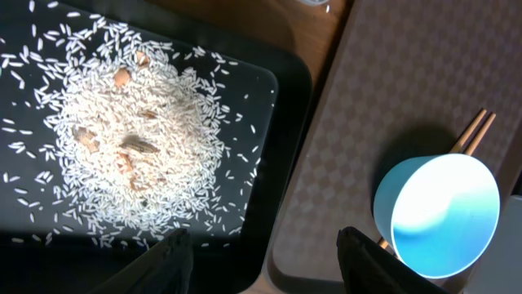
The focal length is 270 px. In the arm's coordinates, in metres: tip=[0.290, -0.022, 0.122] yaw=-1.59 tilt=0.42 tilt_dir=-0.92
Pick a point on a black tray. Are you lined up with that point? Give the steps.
Black tray: at (78, 265)
Where the gripper would land: (209, 159)
Error right in the image ~ -0.098 m
Error up in the image ~ -0.070 m
Image right, in the arm's axes = (cos(yaw), sin(yaw)) = (cos(-1.59), sin(-1.59)) = (-0.019, -1.000)
Image up, in the arm's axes = (-sin(yaw), cos(yaw)) = (1.000, -0.019)
Move = error right * image right + error up * image up = -0.098 * (-0.019, -1.000) + (-0.070) * (1.000, -0.019) = (-0.068, 0.099) m
New position = tip + move = (0.290, -0.022) + (-0.068, 0.099) = (0.222, 0.077) m
Distance to move = sqrt((-0.068)**2 + 0.099**2) = 0.120 m
Lined up (within 0.02 m)? 0.120 >= 0.02, so no
